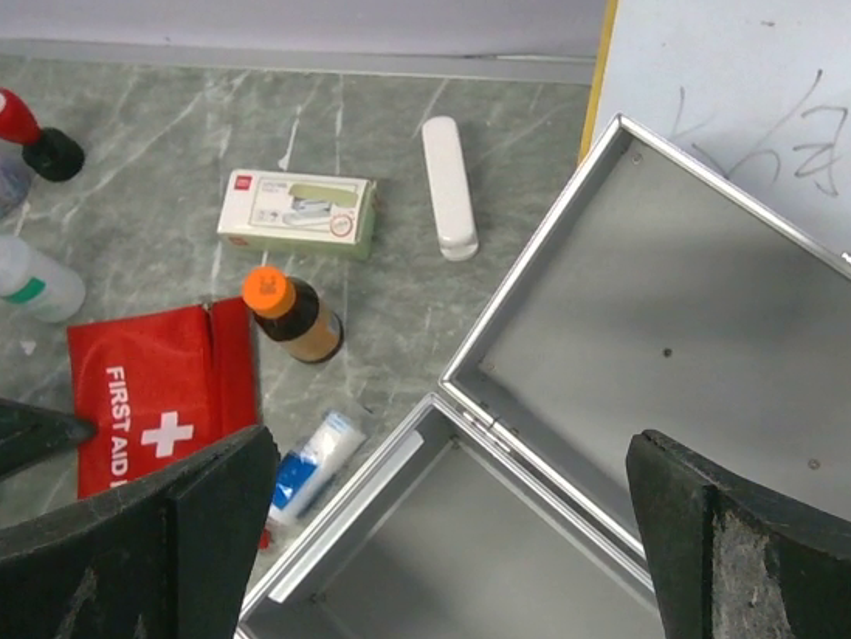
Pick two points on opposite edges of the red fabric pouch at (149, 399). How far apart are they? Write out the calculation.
Physical span ≈ 13.8 cm
Opposite edges: (76, 412), (255, 381)
Span in pixels = √((255 - 76)² + (412 - 381)²) = 182 px
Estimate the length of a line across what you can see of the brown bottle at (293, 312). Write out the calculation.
Physical span ≈ 4.4 cm
Opposite edges: (268, 337), (316, 290)
Span in pixels = √((316 - 268)² + (337 - 290)²) = 67 px
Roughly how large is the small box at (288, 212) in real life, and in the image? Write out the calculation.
Physical span ≈ 11.5 cm
Opposite edges: (222, 207), (372, 220)
Span in pixels = √((372 - 222)² + (220 - 207)²) = 151 px
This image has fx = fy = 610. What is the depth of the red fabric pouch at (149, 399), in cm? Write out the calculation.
Depth = focal length · physical span / span in pixels = 610 · 13.8 / 182 = 46.3 cm
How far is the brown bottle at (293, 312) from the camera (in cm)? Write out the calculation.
Depth = focal length · physical span / span in pixels = 610 · 4.4 / 67 = 40.1 cm
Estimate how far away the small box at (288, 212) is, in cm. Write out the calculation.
Depth = focal length · physical span / span in pixels = 610 · 11.5 / 151 = 46.5 cm
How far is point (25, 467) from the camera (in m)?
0.42
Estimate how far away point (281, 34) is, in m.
0.53
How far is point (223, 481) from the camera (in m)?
0.12
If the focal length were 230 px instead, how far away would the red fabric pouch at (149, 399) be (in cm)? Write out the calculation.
Depth = focal length · physical span / span in pixels = 230 · 13.8 / 182 = 17.4 cm
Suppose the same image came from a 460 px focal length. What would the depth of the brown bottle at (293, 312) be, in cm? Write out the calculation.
Depth = focal length · physical span / span in pixels = 460 · 4.4 / 67 = 30.2 cm
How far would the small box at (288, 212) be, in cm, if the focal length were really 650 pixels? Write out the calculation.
Depth = focal length · physical span / span in pixels = 650 · 11.5 / 151 = 49.5 cm
